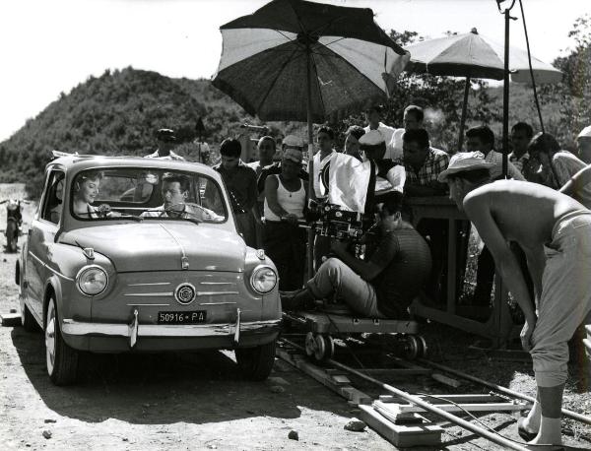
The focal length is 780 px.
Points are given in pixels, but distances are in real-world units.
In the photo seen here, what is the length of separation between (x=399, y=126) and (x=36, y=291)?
11.2 meters

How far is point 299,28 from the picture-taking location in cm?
810

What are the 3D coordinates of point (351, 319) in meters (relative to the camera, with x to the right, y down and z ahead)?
(0.49, 0.83, 6.89)

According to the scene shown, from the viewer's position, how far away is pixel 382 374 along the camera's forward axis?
677 cm

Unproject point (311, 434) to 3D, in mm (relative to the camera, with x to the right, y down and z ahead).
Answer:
(105, 1357, 5051)

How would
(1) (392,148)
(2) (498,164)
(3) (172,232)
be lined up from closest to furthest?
(3) (172,232) → (2) (498,164) → (1) (392,148)

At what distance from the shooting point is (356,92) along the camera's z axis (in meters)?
9.16

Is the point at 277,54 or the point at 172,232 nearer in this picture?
the point at 172,232

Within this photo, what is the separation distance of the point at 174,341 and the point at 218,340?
0.35 metres

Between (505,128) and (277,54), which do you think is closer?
(505,128)

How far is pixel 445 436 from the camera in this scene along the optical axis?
510 cm

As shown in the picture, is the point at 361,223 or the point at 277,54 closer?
the point at 361,223

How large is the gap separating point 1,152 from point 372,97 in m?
67.9

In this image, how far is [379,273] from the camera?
6926 mm

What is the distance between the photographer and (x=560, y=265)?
4391 millimetres

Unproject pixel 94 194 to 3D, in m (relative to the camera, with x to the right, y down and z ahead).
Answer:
(-1.82, -0.28, 7.06)

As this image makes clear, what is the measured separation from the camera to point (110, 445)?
4.63 m

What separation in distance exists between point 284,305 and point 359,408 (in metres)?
1.88

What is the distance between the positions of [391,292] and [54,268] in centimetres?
290

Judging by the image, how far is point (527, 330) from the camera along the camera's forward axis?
4.61m

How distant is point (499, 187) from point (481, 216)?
20 cm

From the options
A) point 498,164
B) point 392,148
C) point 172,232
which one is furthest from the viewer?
point 392,148

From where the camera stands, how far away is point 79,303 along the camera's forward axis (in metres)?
5.75
